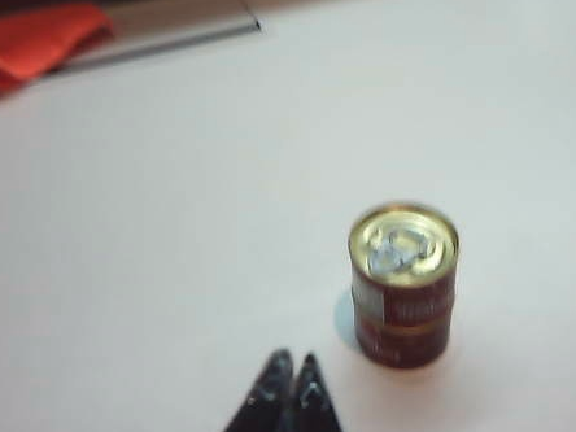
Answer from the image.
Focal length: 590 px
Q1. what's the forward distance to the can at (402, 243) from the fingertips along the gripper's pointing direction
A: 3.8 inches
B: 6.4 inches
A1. B

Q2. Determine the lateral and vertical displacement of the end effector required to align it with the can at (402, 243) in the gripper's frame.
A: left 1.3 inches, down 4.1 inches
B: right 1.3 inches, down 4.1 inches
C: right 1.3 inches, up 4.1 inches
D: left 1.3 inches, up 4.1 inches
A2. B

